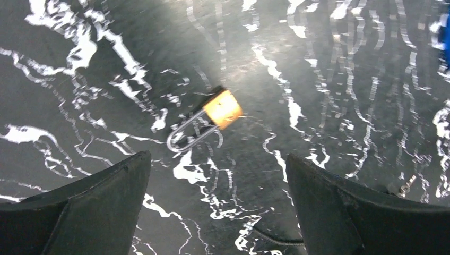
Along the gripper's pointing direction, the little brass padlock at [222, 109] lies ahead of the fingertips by 6.2 centimetres.
